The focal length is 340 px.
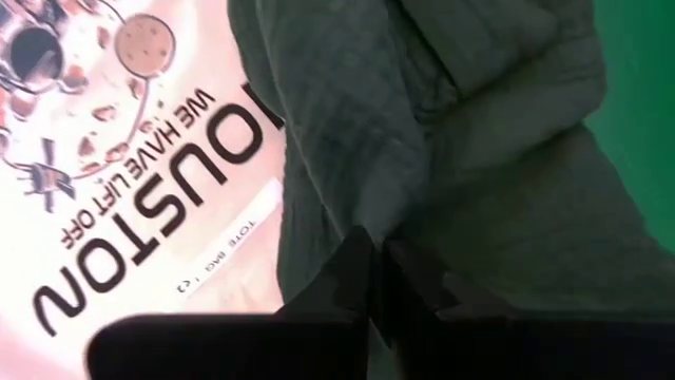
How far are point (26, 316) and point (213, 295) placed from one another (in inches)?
4.61

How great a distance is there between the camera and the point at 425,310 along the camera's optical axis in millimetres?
63

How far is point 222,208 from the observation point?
0.180 metres

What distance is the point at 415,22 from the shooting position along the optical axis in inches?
5.17

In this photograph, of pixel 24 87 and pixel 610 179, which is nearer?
pixel 610 179

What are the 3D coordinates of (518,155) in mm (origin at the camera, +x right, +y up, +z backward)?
(69, 14, -130)

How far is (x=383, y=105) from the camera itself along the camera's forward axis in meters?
0.127

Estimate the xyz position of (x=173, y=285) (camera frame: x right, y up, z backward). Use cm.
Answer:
(-9.0, -5.1, -18.6)

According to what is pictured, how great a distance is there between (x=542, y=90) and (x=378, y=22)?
0.220 feet

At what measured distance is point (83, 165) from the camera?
19.0 cm

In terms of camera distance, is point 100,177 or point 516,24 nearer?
point 516,24

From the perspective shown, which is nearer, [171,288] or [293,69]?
[293,69]

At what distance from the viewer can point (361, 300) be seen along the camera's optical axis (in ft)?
0.206

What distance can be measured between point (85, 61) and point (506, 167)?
0.721 ft

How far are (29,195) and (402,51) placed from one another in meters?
0.221

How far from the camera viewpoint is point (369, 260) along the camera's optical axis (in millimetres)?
82

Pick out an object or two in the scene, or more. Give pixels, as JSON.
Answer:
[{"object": "green garment", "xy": [363, 201]}]

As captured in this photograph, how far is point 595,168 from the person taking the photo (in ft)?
0.421
